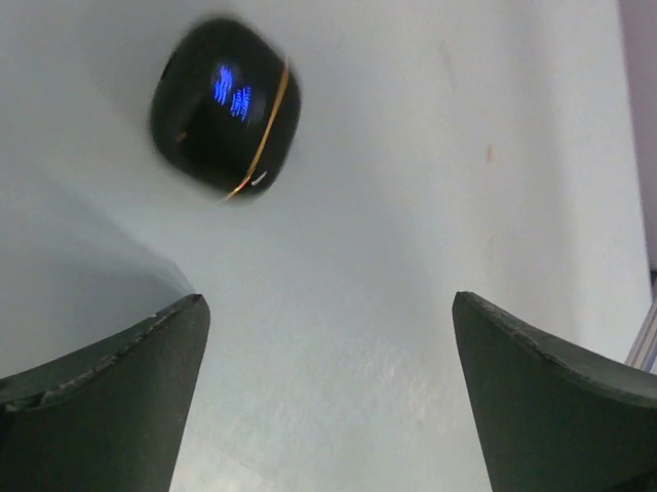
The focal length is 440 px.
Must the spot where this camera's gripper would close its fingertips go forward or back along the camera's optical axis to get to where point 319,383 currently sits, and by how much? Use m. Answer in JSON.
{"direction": "forward", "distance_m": 0.038}

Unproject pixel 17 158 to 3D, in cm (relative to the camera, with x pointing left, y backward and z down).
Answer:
(7.9, -11.3, -2.2)

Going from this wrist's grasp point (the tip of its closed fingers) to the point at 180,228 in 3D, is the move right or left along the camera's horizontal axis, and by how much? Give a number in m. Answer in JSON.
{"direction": "left", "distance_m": 0.047}

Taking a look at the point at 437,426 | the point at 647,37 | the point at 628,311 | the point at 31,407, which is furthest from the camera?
the point at 628,311

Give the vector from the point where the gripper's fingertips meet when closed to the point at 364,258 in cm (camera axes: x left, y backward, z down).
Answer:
(-1.6, -4.8, -1.3)

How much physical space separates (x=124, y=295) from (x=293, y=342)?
6.8 centimetres

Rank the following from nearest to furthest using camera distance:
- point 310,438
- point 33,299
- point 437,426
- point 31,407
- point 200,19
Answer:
1. point 31,407
2. point 33,299
3. point 200,19
4. point 310,438
5. point 437,426

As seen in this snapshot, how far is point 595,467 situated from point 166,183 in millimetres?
127

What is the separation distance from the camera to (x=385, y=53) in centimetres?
19.1

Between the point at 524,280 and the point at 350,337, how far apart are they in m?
0.159

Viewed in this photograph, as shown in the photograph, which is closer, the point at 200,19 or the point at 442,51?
the point at 200,19

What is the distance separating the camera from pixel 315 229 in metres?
0.177

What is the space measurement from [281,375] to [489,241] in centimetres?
15.4

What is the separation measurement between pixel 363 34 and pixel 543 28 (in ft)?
0.529

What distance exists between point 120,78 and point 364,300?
5.06 inches

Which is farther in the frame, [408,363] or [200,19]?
[408,363]

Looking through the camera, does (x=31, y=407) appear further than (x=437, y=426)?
No

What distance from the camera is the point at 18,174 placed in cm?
11.3

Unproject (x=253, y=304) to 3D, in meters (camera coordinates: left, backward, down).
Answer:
(0.028, -0.162, 0.022)

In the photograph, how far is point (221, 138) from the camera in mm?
123

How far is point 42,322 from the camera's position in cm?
12.0

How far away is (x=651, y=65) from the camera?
0.422 meters

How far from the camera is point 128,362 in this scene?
94 millimetres

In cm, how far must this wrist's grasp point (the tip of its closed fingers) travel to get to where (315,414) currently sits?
6.6

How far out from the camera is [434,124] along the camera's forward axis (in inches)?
8.56

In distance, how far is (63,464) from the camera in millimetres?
72

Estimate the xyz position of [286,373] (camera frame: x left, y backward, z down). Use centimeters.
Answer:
(1.6, -17.6, 5.1)
